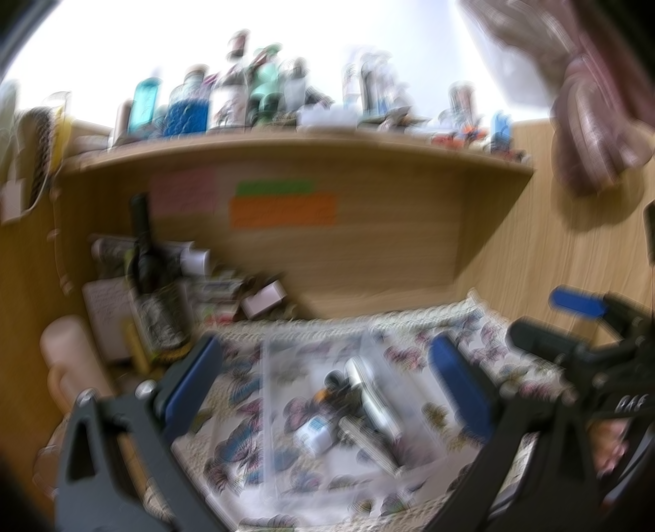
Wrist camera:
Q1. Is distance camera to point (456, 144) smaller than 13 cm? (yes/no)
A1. No

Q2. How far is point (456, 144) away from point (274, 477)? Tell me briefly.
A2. Just about 45.5 cm.

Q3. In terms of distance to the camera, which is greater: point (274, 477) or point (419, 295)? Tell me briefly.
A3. I think point (419, 295).

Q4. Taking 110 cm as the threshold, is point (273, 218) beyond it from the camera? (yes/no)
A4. No

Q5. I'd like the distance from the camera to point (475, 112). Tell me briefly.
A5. 40.4 cm.

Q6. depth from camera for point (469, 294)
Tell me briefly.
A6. Maybe 51.0 cm.

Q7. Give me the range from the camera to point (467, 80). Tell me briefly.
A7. Maybe 44.6 cm.

